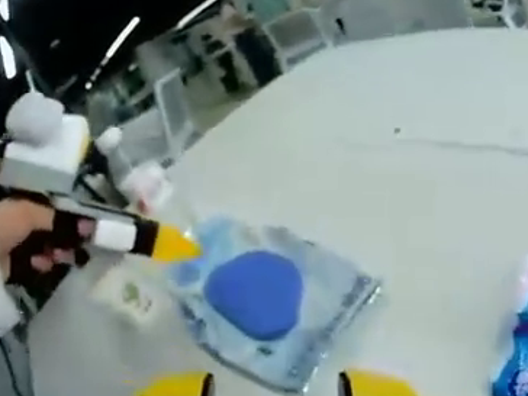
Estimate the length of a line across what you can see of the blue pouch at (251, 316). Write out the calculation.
True size ≈ 12.5 cm
Endpoints: (223, 362), (300, 239)
Size in the image = √((300 - 223)² + (362 - 239)²) = 145 px
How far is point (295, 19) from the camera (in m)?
1.984
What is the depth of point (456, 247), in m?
0.205
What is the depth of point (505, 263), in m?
0.172
